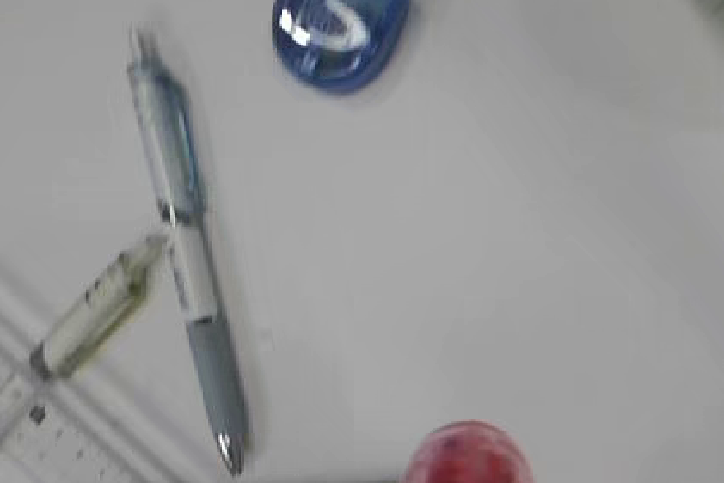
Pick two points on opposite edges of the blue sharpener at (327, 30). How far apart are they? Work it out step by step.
True size ~ 4.0 cm
Edge pixels: (272, 30), (403, 30)
Size in pixels = 403 - 272 = 131 px
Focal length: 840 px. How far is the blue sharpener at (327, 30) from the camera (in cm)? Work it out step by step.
Distance = focal length * true size / size in pixels = 840 * 4.0 / 131 = 25.6 cm
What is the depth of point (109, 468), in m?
0.300
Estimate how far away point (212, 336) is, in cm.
29.2
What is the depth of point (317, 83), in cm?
26.7
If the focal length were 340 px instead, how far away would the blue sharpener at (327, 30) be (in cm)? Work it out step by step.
Distance = focal length * true size / size in pixels = 340 * 4.0 / 131 = 10.4 cm
